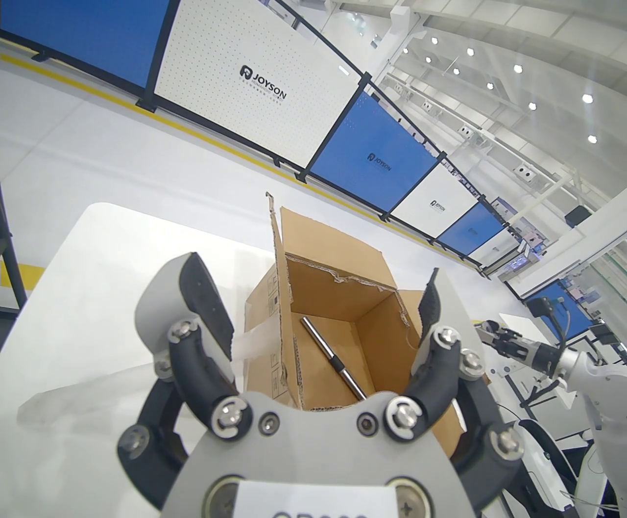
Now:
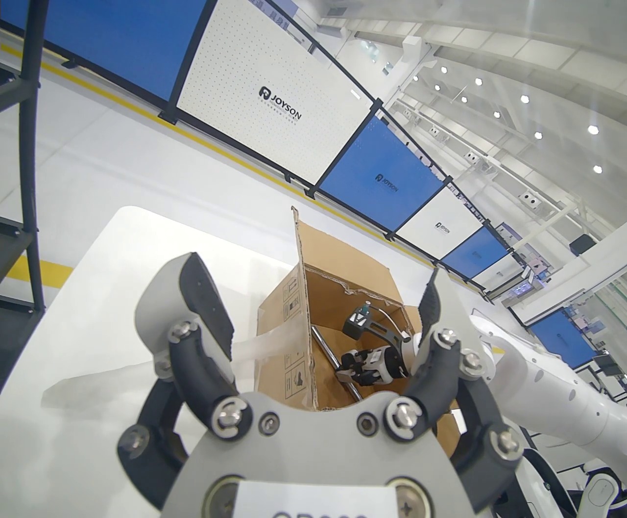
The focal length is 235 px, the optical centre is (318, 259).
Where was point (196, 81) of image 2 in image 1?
[172, 64]
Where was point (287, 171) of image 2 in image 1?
[275, 155]
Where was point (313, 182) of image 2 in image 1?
[303, 165]
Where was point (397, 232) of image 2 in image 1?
[391, 213]
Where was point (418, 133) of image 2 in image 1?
[410, 109]
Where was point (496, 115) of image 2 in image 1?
[490, 86]
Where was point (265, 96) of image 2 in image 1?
[247, 75]
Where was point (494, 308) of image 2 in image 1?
[491, 283]
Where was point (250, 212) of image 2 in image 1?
[240, 200]
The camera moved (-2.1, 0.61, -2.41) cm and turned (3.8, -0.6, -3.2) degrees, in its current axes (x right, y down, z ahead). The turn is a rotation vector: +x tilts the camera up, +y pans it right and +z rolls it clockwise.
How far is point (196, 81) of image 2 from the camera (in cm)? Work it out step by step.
Same point in image 1: (172, 64)
Lens distortion: too large to triangulate
Depth ≈ 175.1 cm
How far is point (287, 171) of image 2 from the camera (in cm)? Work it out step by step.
Same point in image 1: (275, 155)
Lens distortion: small
Corrected for the turn = (275, 155) rotated by (-3.8, 0.6, 3.2) degrees = (284, 171)
Parallax in x = 284 − 287 = -3 px, too small to triangulate
Depth ≈ 240.9 cm
